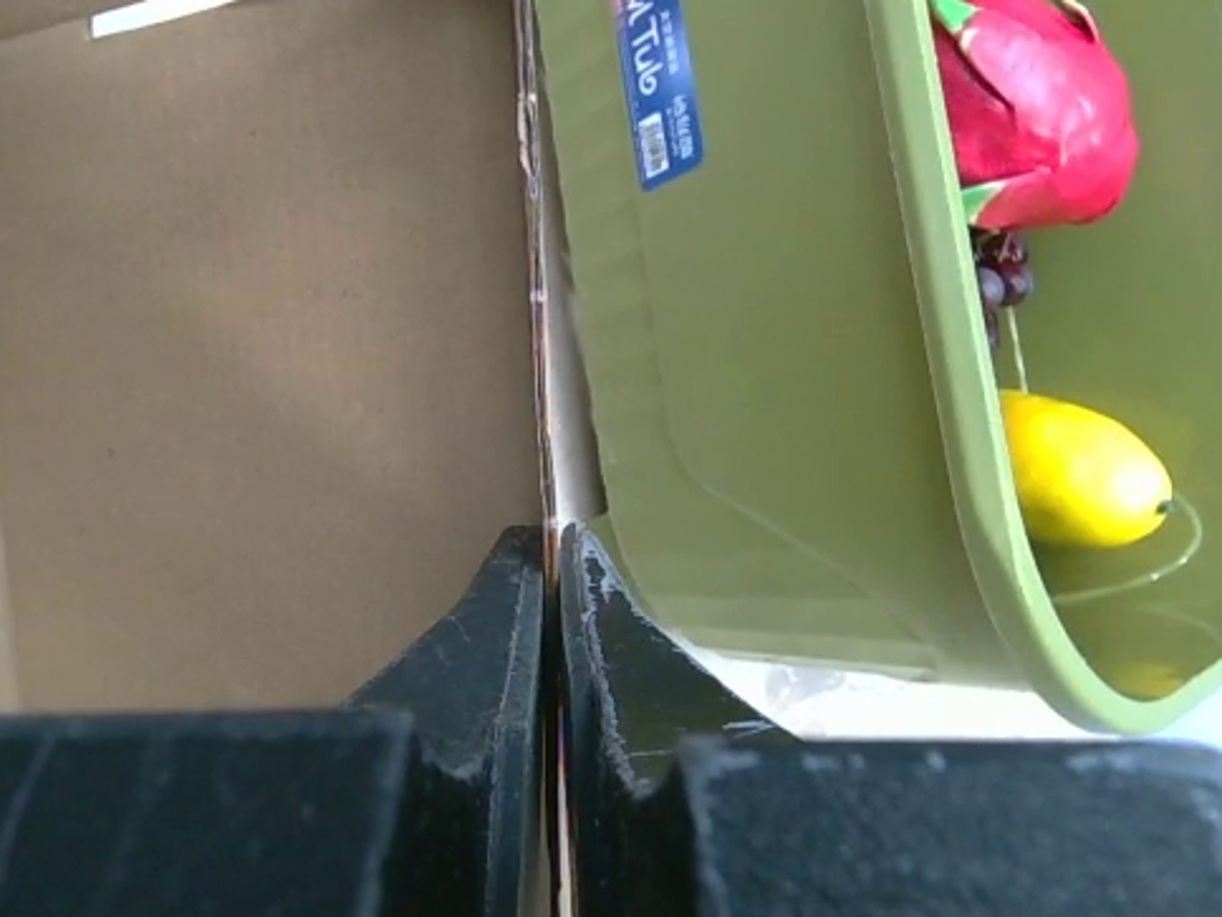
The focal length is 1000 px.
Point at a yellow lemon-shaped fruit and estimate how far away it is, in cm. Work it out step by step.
Position in the image: (1091, 488)
Endpoints: (1085, 410), (1085, 546)
Apparent span = 546 - 410 = 136 px
True span ≈ 5.5 cm
Depth = focal length * true span / apparent span = 1000 * 5.5 / 136 = 40.4 cm
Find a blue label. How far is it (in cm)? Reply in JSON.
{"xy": [660, 74], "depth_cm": 29.9}
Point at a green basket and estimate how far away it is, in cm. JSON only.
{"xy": [788, 365], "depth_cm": 26.7}
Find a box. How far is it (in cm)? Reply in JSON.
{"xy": [140, 332], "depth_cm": 18.0}
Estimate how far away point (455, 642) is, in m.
0.097
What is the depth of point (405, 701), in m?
0.083
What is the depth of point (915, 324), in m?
0.233
